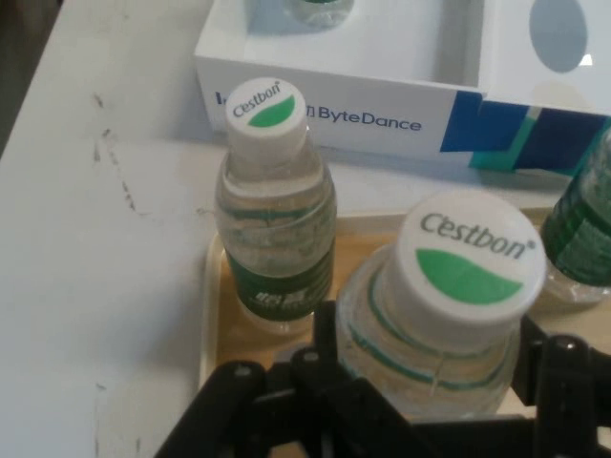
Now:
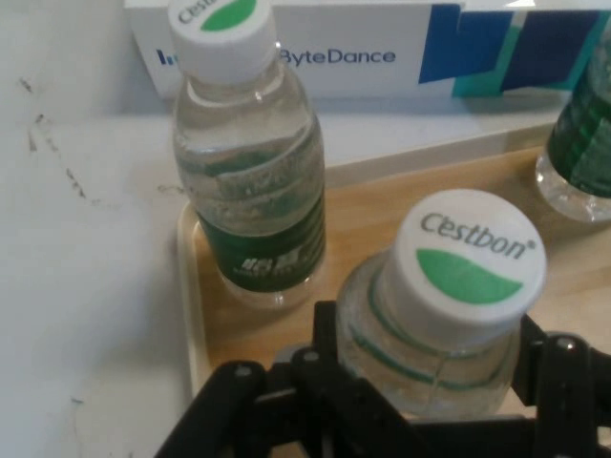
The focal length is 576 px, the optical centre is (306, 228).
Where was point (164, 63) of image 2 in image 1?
[220, 103]
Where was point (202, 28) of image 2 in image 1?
[250, 123]
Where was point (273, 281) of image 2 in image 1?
[281, 313]
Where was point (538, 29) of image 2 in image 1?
[551, 123]
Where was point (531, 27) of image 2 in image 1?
[544, 120]
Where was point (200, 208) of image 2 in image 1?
[228, 247]
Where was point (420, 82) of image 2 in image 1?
[441, 151]
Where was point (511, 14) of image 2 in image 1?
[527, 108]
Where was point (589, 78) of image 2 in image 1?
[579, 182]
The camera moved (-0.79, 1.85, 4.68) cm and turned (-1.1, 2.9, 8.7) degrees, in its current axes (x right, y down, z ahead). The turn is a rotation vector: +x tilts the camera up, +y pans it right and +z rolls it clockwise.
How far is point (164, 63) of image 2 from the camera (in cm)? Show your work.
In image 1: (220, 103)
Lens distortion: small
Corrected for the turn = (220, 103) rotated by (1.1, -2.9, -8.7) degrees = (171, 107)
Parallax in y = 107 - 63 = 44 px
Pixels from centre = 107 - 228 = -121 px
Depth = (focal length * move down - pixels from centre * move ahead) / parallax = (576 * 1.85 - (-121) * 4.68) / 44 = (1065.6 - (-566.28)) / 44 = 1631.88 / 44 = 37.1 cm
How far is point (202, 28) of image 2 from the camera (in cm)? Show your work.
In image 1: (250, 123)
Lens distortion: small
Corrected for the turn = (250, 123) rotated by (1.1, -2.9, -8.7) degrees = (204, 123)
Parallax in y = 123 - 28 = 95 px
Pixels from centre = 123 - 228 = -105 px
Depth = (focal length * move down - pixels from centre * move ahead) / parallax = (576 * 1.85 - (-105) * 4.68) / 95 = (1065.6 - (-491.4)) / 95 = 1557 / 95 = 16.4 cm
